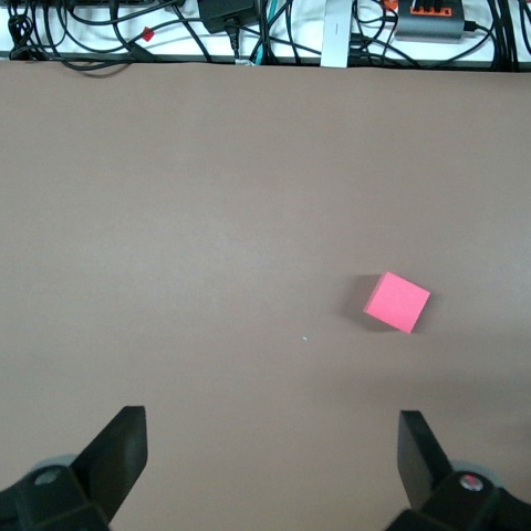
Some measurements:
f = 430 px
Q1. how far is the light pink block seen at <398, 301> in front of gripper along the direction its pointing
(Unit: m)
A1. 0.379 meters

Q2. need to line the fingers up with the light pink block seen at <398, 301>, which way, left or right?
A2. right

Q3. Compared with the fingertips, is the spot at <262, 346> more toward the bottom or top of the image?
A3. top

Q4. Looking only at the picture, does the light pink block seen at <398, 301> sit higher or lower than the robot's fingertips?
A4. higher

